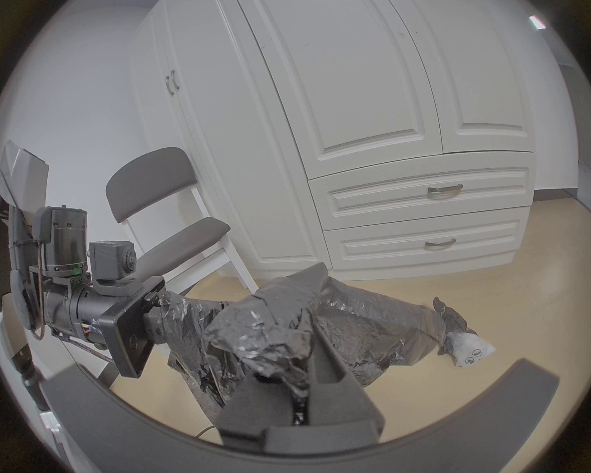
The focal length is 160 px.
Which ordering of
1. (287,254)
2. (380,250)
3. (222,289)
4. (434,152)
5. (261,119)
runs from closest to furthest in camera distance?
(434,152), (261,119), (380,250), (287,254), (222,289)

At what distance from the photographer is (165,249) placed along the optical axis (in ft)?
1.32

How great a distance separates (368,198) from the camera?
1.469ft

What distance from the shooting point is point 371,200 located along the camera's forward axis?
448 millimetres

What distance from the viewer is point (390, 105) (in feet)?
0.98

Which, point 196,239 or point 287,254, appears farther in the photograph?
point 287,254

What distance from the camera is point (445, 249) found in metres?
0.43

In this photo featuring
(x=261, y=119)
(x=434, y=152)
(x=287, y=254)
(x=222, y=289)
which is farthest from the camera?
(x=222, y=289)

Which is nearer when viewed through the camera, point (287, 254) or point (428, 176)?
point (428, 176)

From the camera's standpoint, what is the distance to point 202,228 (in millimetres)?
456

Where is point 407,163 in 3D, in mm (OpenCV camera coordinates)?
(300, -194, 356)

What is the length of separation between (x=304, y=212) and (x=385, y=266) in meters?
0.36

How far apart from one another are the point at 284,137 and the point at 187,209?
66.2cm

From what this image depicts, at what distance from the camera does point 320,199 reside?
50.3cm

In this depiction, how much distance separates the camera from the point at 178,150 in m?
0.54

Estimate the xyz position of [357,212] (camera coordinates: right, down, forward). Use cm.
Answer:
(19.4, -7.4, 48.5)

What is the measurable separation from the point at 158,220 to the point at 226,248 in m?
0.77

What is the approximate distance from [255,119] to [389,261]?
0.66m

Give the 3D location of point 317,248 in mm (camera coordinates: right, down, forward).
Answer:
(83, 46, 615)

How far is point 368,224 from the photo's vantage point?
49.2 centimetres

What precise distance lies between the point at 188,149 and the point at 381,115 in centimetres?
72.1

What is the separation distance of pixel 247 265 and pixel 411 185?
0.79m

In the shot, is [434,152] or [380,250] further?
[380,250]
